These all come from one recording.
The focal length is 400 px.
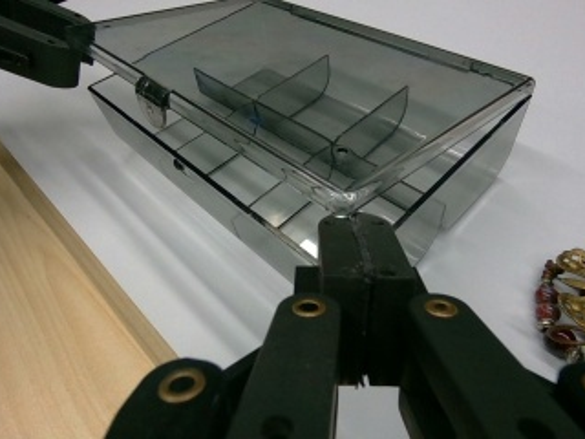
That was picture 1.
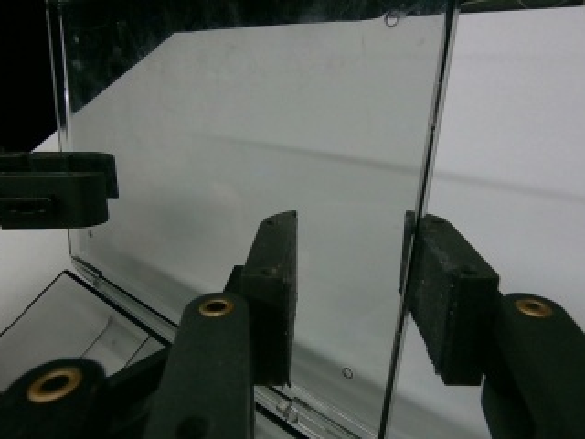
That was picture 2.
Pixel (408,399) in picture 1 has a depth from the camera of 71 millimetres.
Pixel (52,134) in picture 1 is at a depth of 274 millimetres.
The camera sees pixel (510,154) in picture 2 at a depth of 210 millimetres.
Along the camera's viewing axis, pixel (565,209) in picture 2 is 177 millimetres out.
